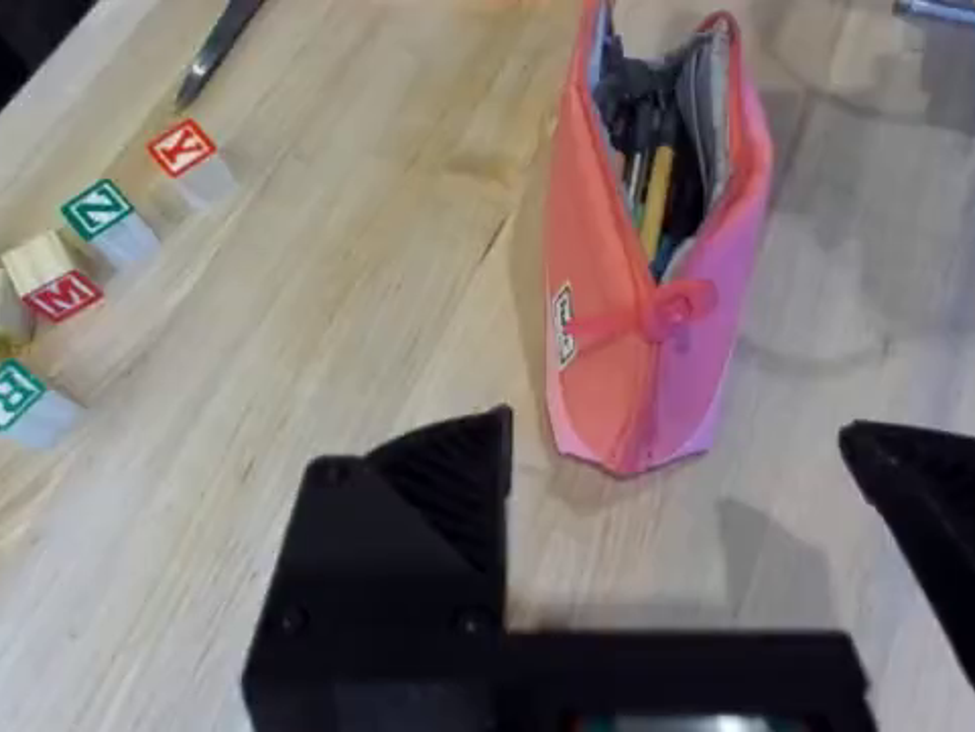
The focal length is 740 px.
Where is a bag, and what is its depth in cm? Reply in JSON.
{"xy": [642, 324], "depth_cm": 28.2}
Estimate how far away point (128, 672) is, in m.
0.33
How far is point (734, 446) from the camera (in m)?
0.36
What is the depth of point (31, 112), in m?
0.45
